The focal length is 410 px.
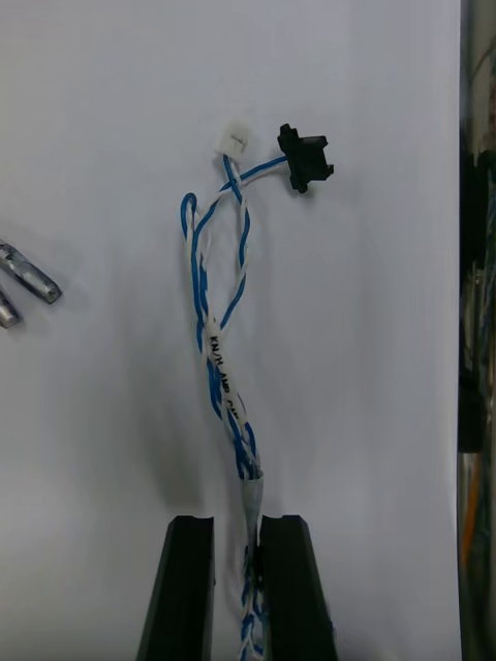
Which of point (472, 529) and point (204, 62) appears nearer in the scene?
point (204, 62)

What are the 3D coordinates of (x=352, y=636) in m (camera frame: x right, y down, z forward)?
(0.034, 0.093, 0.122)

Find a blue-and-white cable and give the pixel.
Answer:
(219, 342)

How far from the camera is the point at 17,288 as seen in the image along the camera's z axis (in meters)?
0.103

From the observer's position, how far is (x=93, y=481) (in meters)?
0.113

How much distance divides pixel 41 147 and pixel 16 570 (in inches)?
4.66

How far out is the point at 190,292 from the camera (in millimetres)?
103

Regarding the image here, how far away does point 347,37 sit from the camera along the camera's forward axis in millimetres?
91

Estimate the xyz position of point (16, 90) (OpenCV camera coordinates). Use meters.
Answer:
(-0.052, -0.056, 0.094)

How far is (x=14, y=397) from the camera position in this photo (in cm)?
10.9

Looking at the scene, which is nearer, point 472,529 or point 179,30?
point 179,30

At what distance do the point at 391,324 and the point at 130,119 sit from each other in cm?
8.1

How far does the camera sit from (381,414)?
109mm

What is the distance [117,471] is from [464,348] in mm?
99

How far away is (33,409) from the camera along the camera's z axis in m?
0.109

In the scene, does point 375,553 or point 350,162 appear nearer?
point 350,162

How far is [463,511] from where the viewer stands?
0.113 m

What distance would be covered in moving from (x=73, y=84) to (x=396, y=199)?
0.081m
